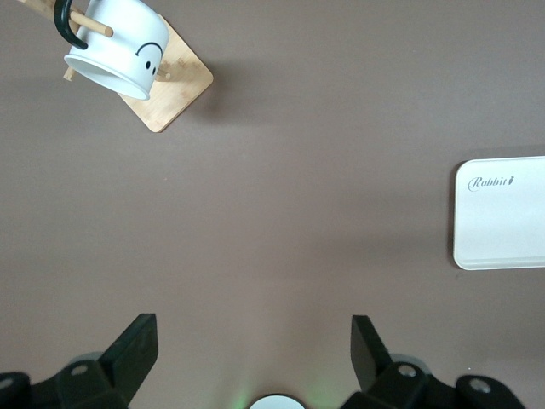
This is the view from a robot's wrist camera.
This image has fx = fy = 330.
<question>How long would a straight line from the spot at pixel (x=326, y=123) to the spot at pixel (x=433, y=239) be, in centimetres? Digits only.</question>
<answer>31.7</answer>
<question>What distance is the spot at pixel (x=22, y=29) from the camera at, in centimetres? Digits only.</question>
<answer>62.7</answer>
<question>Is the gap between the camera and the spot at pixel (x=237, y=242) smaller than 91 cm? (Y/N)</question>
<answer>Y</answer>
